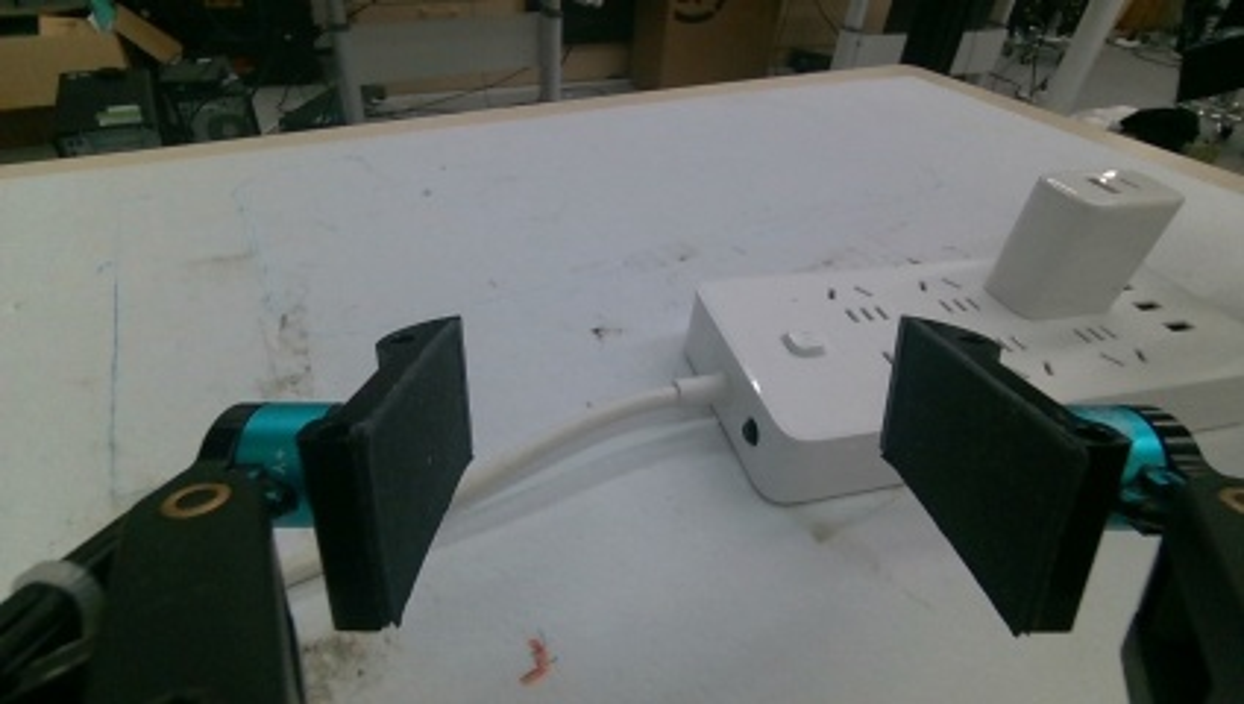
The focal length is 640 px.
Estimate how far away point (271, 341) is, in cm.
24.8
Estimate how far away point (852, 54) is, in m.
2.16
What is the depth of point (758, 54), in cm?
269.0
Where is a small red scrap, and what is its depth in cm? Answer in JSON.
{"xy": [538, 658], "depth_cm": 16.1}
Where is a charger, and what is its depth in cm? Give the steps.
Position in the image: (1075, 242)
Edges: (1027, 317), (1124, 171)
Size in the image = √((1124 − 1027)² + (317 − 171)²) = 175 px
Actual size ≈ 6.1 cm
Distance from the camera = focal length × actual size ÷ size in the image = 640 × 6.1 ÷ 175 = 22.3 cm
